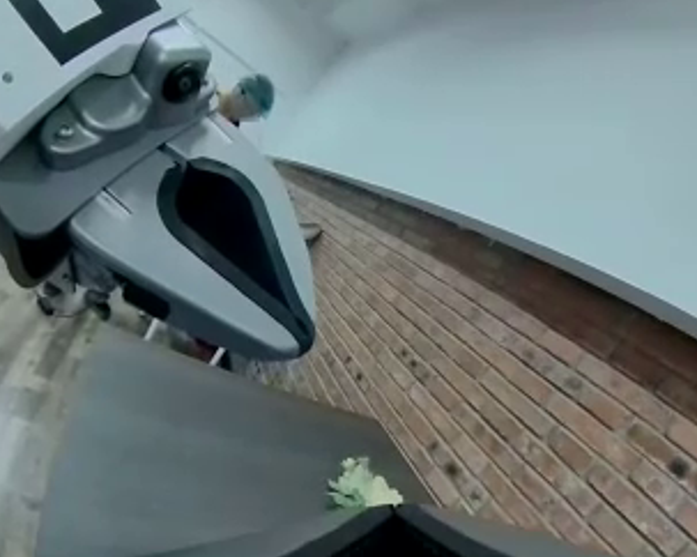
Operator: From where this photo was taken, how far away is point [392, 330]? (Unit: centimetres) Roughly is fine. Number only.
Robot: 120
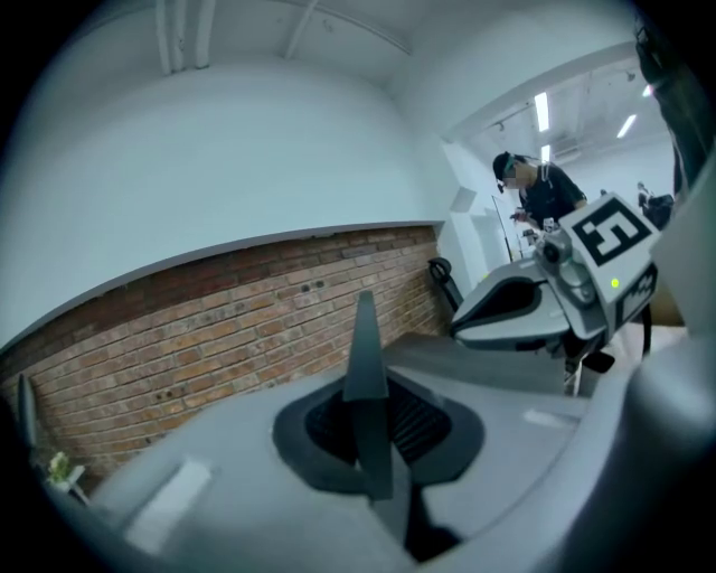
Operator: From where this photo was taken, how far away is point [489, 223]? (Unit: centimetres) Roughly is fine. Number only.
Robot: 184
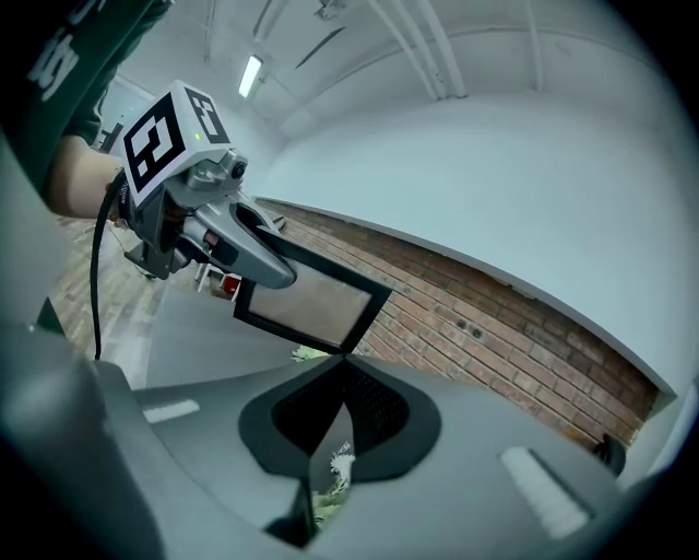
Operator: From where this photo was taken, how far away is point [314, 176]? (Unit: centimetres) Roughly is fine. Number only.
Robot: 153
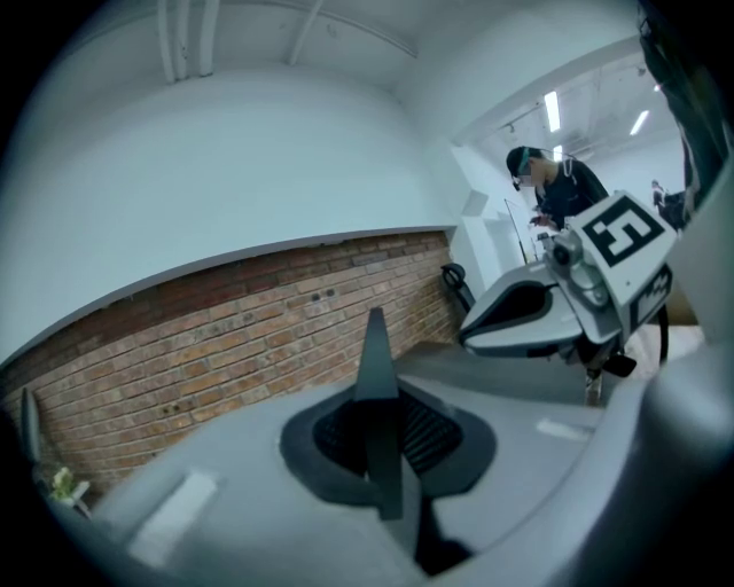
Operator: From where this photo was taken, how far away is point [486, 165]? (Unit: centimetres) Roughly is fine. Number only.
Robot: 214
